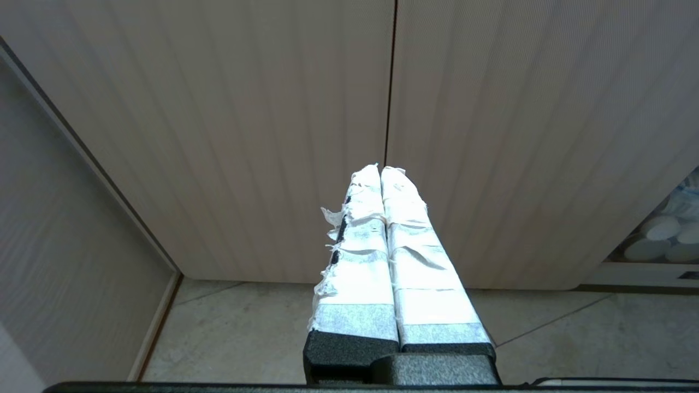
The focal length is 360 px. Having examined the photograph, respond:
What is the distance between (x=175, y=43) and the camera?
372 millimetres

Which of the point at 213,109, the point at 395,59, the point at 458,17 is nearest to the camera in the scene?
the point at 458,17

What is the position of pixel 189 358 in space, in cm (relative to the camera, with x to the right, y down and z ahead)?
(-33.2, 32.4, 73.3)

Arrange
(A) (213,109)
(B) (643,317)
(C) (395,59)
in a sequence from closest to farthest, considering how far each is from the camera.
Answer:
(C) (395,59)
(A) (213,109)
(B) (643,317)

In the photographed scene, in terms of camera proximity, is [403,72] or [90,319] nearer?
[403,72]

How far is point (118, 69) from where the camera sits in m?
0.399

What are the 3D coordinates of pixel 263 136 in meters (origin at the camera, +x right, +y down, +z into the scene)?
(-0.113, -0.086, 0.466)

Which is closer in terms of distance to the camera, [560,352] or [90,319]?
[90,319]

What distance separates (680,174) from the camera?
1.597 ft

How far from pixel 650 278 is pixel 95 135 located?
105.2cm

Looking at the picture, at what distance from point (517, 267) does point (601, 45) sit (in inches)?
17.92

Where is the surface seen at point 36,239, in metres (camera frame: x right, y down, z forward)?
(-0.435, 0.051, 0.488)

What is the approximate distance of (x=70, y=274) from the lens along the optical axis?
545 mm

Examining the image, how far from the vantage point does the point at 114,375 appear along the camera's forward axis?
65.2 cm

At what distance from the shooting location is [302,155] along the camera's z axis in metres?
0.491

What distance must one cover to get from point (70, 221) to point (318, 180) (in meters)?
0.388

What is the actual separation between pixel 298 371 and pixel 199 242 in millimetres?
325

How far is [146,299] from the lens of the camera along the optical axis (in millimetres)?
730

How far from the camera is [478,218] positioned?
58.1 centimetres

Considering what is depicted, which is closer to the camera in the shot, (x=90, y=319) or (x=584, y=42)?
(x=584, y=42)

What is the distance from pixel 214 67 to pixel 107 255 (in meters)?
0.433

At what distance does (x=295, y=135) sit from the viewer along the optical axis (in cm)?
46.2

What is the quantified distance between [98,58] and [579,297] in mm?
976
